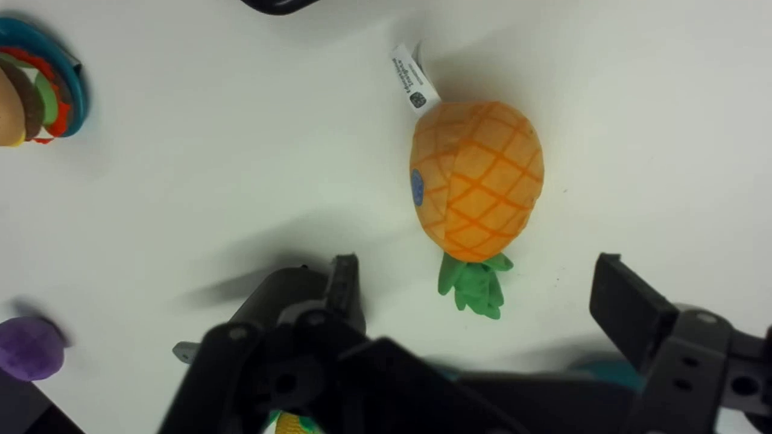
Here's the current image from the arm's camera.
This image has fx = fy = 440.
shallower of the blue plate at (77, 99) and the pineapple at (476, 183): The pineapple.
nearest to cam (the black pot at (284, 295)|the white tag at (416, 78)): The white tag.
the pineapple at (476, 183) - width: 3.0 inches.
